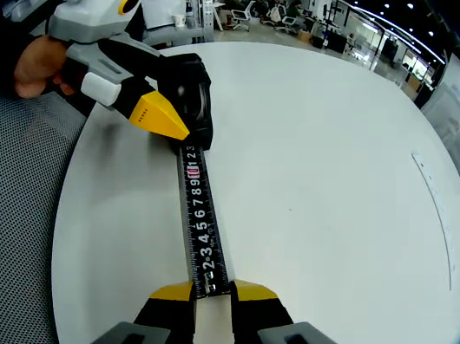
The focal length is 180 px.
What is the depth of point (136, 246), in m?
0.140
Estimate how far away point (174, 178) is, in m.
0.168
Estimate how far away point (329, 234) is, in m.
0.136
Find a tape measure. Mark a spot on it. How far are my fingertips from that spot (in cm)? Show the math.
Where the fingertips would meet: at (213, 279), depth ≈ 12.5 cm
Tape measure: at (204, 247), depth ≈ 12.0 cm
Forward = object depth - fingertip depth = 12.0 - 12.5 = -0.5 cm
Right of the fingertips ≈ -0.6 cm
Down from the fingertips ≈ -2.7 cm
Straight-line distance = √(forward² + right² + down²) = √((-0.5)² + (-0.6)² + (-2.7)²) = 2.8 cm
